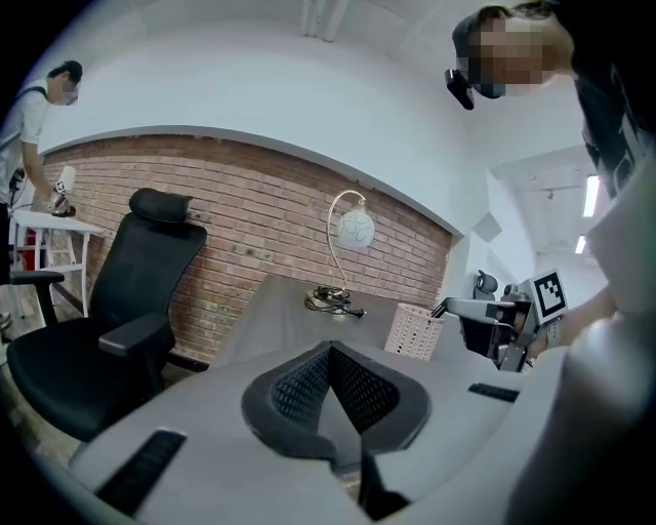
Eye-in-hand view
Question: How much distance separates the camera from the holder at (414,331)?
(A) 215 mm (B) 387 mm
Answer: A

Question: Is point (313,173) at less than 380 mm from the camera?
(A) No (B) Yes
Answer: A

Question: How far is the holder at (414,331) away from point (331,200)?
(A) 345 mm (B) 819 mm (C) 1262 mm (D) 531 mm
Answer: B

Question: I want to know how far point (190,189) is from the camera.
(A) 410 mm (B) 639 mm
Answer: B

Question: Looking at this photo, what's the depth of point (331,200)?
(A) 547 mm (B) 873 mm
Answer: B

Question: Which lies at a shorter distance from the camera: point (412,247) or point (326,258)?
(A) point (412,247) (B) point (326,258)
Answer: B

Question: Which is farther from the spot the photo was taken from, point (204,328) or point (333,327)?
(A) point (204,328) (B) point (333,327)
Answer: A

